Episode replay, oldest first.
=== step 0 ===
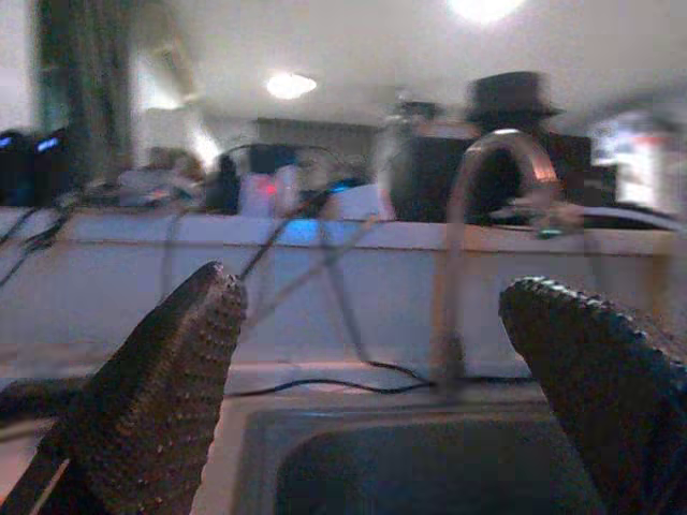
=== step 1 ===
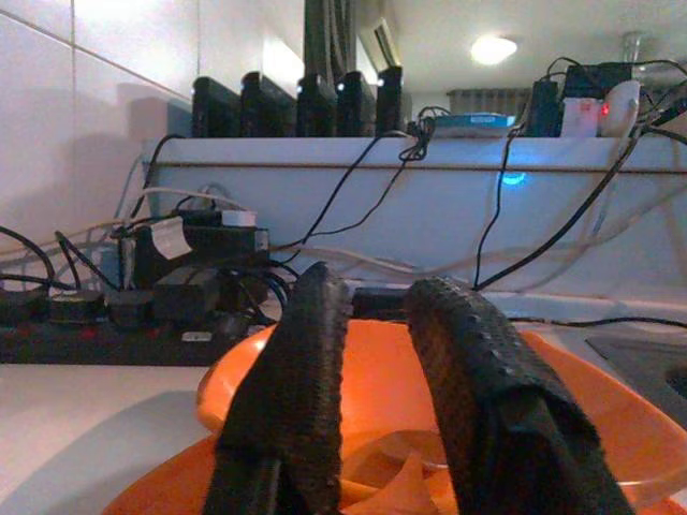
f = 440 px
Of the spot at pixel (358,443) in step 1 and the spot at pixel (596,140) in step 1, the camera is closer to the spot at pixel (358,443) in step 1.
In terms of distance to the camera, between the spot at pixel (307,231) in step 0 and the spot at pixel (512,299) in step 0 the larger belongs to the spot at pixel (307,231) in step 0.
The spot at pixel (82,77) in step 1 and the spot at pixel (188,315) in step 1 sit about 406 millimetres from each other.
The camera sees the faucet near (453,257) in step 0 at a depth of 562 millimetres.
